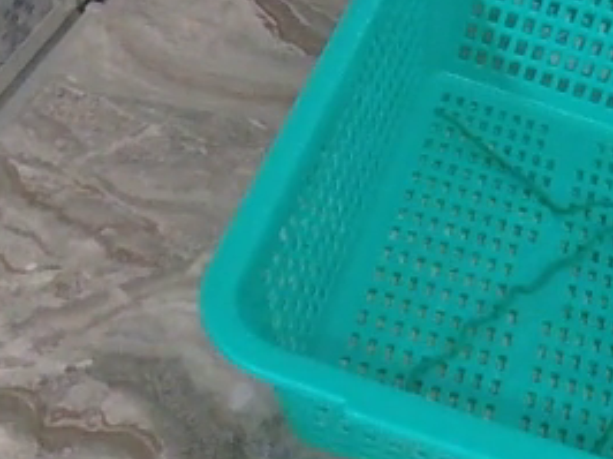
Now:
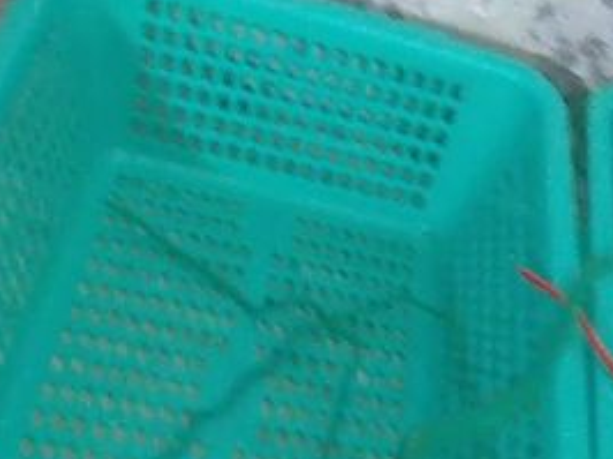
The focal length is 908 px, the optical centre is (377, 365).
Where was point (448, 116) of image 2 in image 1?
out of view
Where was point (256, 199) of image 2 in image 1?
[562, 123]
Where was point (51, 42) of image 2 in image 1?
out of view
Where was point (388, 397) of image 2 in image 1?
out of view
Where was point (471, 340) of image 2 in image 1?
out of view
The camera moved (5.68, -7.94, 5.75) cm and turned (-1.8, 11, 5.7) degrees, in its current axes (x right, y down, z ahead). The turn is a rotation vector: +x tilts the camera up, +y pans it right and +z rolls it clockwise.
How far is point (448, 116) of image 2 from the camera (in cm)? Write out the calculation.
In image 1: out of view, so can't triangulate
Estimated depth ≈ 48.1 cm
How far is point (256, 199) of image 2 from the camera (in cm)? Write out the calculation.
In image 1: (562, 123)
Lens distortion: small
With the camera's turn undone = (562, 123) rotated by (1.8, -11, -5.7) degrees = (360, 88)
Shift in y = 88 - 199 = -111 px
Pixels from centre = 88 - 365 = -277 px
Depth = (focal length * move down - pixels from centre * move ahead) / shift = (908 * (-7.94) - (-277) * 5.75) / (-111) = (-7209.52 - (-1592.75)) / (-111) = -5616.77 / (-111) = 50.6 cm
